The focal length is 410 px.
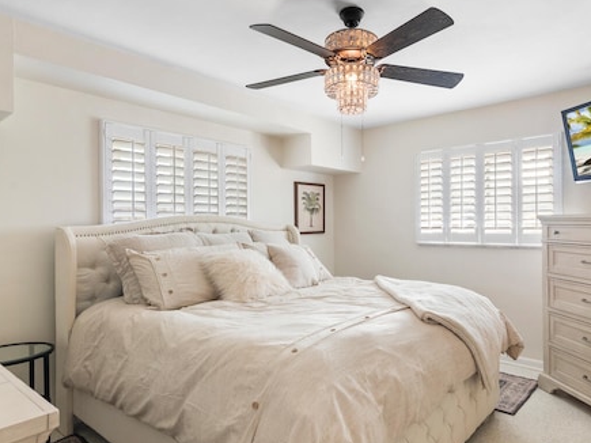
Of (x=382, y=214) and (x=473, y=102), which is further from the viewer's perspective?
(x=382, y=214)

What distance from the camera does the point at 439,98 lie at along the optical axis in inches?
143

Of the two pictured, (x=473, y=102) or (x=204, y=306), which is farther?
(x=473, y=102)

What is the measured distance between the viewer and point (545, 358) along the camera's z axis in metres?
2.99

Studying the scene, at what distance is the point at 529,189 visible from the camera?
3.55m

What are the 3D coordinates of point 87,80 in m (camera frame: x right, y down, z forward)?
(-1.35, -0.93, 2.86)

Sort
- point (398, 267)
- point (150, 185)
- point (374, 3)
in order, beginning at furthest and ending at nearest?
point (398, 267) → point (150, 185) → point (374, 3)

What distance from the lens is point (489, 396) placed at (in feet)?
7.96

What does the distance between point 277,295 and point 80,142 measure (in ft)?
5.97

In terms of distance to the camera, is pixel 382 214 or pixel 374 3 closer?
pixel 374 3

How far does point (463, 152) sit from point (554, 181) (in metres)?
0.91

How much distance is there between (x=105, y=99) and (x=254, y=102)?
117 cm

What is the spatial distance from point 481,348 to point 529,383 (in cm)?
153

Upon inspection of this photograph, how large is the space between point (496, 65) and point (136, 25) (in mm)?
2407

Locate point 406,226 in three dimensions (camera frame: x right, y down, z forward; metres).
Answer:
(1.26, 0.05, 4.47)

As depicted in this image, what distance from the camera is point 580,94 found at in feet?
10.7

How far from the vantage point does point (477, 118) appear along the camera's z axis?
3.91 metres

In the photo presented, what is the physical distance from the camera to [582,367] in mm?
2619

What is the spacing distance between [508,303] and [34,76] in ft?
13.5

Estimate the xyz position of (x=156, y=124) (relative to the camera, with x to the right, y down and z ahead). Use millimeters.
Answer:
(-1122, -798, 3512)

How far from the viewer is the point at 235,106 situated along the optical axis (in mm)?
3550

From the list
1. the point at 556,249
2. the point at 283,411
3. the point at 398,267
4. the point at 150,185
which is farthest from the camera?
the point at 398,267

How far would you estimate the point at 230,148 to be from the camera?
4013 mm
